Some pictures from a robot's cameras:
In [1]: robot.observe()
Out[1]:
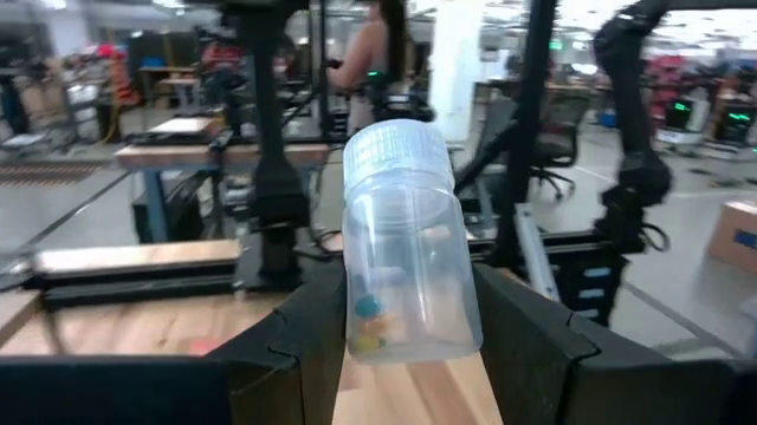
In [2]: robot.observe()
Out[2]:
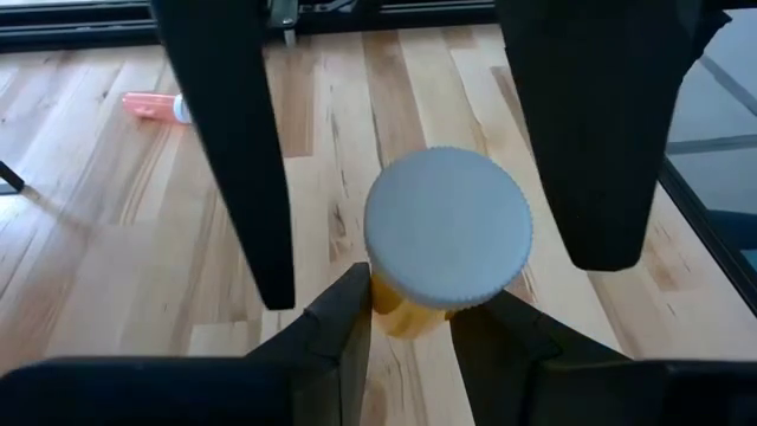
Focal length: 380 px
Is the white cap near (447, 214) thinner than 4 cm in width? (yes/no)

Yes

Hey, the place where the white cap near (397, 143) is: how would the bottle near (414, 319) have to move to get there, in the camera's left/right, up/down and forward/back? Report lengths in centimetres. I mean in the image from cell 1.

0.3 left, 4.8 up, 2.2 forward

